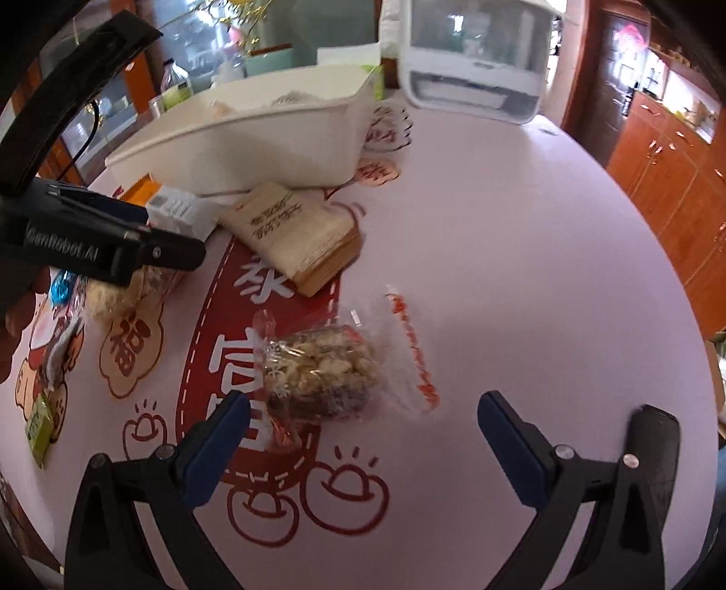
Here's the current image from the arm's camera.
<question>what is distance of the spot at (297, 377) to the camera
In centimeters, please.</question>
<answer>The camera is 11.3cm from the spot at (297, 377).</answer>
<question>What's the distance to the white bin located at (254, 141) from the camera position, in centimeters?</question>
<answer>Roughly 18.5cm from the viewpoint.</answer>
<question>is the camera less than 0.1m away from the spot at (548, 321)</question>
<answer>nope</answer>
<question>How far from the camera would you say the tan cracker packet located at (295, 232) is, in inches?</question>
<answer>The depth is 7.2in.</answer>
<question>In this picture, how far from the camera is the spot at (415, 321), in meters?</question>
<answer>About 0.161m.</answer>
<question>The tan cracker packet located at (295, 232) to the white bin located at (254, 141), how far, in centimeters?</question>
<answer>About 9.6cm.</answer>
